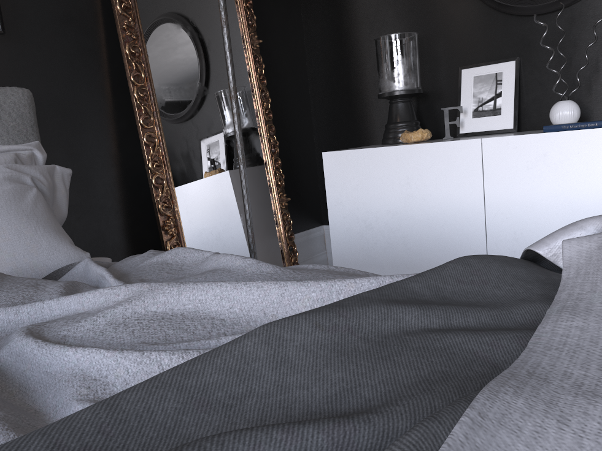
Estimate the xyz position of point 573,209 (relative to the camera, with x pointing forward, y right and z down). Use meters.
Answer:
(2.37, 1.18, -0.07)

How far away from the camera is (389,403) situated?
1.68ft

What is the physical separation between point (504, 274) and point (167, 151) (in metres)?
2.18

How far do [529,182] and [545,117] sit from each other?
72cm

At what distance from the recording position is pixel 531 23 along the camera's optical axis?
2.94 m

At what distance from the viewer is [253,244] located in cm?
249

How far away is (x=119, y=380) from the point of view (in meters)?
0.72

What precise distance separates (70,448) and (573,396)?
440 mm

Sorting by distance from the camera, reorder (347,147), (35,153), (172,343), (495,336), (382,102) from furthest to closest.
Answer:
(347,147)
(382,102)
(35,153)
(172,343)
(495,336)

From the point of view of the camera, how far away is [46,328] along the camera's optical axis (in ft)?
2.90

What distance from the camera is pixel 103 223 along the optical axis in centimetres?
264

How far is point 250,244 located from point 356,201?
82 cm

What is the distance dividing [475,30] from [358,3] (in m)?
0.81

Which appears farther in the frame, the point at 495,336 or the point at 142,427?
the point at 495,336

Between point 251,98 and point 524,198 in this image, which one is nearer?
point 524,198

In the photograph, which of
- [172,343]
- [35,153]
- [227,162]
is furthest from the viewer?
[227,162]

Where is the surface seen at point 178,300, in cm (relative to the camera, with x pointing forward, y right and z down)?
(94, -21, 13)

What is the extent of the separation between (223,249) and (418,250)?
3.48ft

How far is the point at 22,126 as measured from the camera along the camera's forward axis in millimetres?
2176

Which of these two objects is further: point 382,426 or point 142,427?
point 142,427

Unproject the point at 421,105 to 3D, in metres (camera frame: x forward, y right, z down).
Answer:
(3.41, 0.75, -0.75)

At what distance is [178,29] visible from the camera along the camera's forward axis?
2.89 metres

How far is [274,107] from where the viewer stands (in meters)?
3.61
